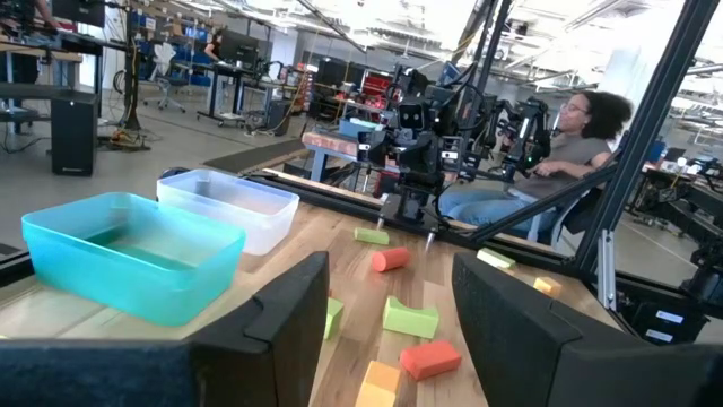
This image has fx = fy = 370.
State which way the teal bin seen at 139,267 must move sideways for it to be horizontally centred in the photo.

Right

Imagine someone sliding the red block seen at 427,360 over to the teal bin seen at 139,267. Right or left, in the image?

Left

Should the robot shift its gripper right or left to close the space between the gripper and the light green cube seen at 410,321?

Right

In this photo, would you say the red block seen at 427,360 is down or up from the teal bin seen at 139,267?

Down

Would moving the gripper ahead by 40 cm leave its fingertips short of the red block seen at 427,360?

No

